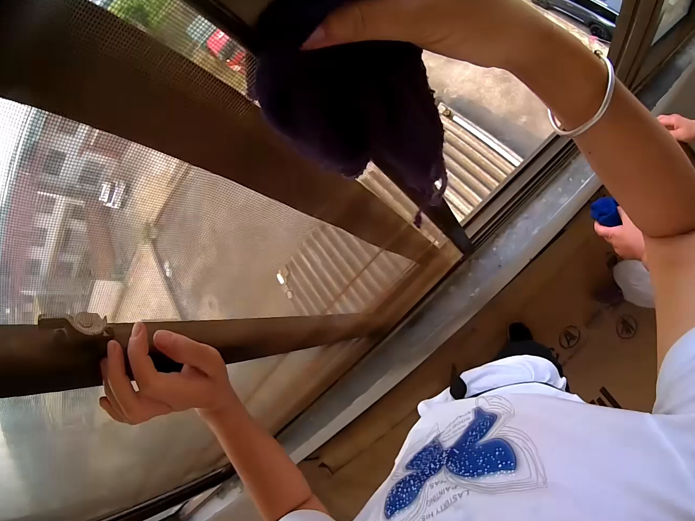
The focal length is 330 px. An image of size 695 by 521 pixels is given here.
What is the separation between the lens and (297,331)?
1.317 feet

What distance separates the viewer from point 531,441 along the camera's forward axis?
0.674ft

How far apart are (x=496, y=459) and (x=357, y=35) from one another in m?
0.303

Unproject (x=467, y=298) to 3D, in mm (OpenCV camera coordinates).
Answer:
(277, 87, 717)

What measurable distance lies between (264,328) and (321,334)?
0.327 ft

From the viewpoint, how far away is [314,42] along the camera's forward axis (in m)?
0.115

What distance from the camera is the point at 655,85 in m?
0.503

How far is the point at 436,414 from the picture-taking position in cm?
42.2

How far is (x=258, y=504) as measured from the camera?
0.993ft

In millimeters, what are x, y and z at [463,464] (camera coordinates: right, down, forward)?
(97, 180, 233)

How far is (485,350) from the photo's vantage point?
1.293m

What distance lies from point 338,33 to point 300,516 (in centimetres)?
43.5

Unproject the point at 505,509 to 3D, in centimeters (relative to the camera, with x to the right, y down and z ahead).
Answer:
(10.4, 17.3, 15.7)

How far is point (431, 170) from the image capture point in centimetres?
14.7

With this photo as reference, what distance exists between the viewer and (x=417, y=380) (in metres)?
1.399
